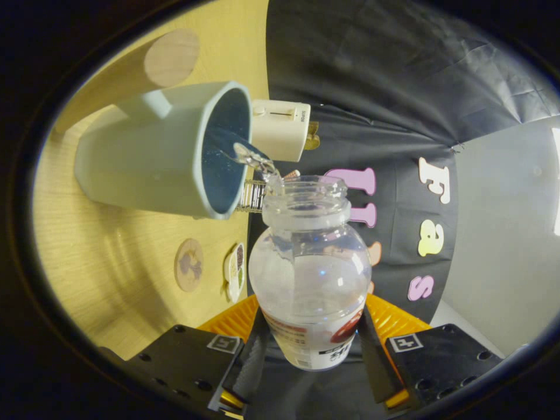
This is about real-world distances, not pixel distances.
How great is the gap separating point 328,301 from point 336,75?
0.947 m

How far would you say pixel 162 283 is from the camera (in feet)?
0.498

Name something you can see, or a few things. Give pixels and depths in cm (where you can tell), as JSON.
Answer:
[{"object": "pale blue-lined cup", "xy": [164, 151], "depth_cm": 5.4}, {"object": "clear plastic bottle", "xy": [310, 274]}, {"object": "white toaster-like appliance", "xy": [279, 129], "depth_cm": 38.6}, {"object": "round coaster", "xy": [188, 265], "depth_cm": 21.7}]

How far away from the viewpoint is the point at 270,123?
0.380 m

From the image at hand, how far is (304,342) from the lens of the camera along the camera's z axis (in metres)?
0.085

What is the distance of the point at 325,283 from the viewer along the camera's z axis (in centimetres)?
7.8

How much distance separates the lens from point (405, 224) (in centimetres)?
88.6

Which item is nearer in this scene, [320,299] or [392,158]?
[320,299]

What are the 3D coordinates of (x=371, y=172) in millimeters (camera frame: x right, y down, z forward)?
(472, -230, 903)

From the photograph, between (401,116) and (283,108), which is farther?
(401,116)

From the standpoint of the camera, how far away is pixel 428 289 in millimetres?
872

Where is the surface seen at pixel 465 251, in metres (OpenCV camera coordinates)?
(1.341, 0.348, 0.872)

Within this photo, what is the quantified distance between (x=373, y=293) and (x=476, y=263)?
91.3 cm

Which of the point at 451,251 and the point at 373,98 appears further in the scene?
the point at 451,251

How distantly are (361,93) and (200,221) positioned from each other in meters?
0.952

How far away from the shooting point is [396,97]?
26.35 inches

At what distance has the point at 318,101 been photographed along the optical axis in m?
0.831

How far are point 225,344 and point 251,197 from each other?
1.133 feet
